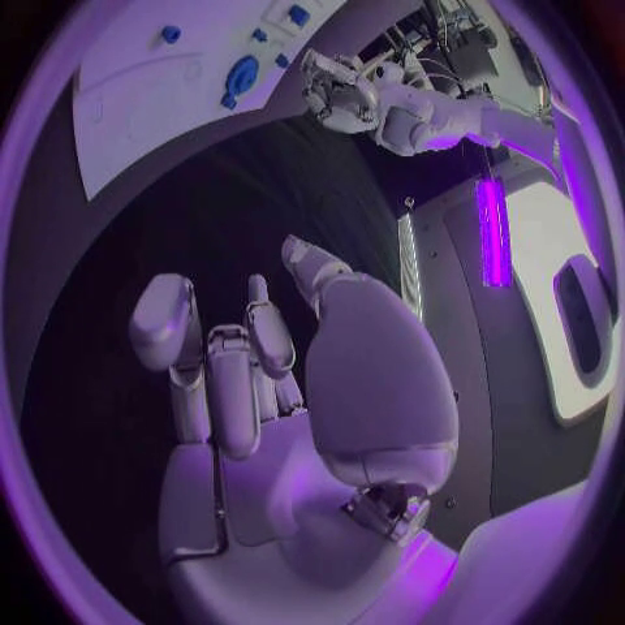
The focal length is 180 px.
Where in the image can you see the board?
(156,91)

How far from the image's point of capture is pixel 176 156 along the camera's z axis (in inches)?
8.04
